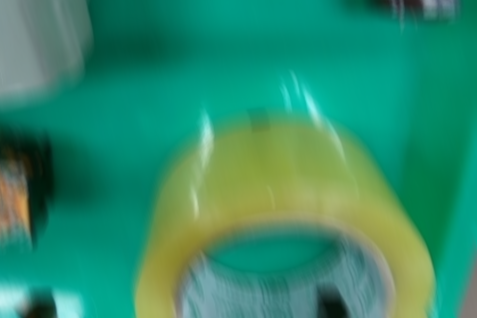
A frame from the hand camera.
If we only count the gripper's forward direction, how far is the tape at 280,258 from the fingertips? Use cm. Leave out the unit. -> 5.3
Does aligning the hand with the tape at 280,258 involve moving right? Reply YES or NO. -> YES
